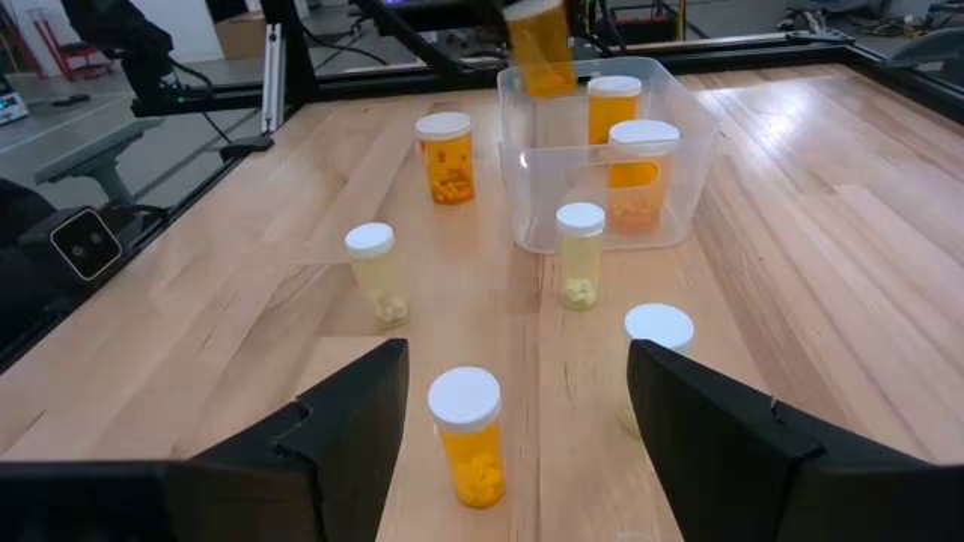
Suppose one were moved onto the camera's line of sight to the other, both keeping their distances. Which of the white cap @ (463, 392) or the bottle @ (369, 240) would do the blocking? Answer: the white cap
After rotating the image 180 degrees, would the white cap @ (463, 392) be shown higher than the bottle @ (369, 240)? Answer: yes
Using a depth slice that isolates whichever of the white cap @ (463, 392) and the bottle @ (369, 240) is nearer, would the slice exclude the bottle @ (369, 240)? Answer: yes
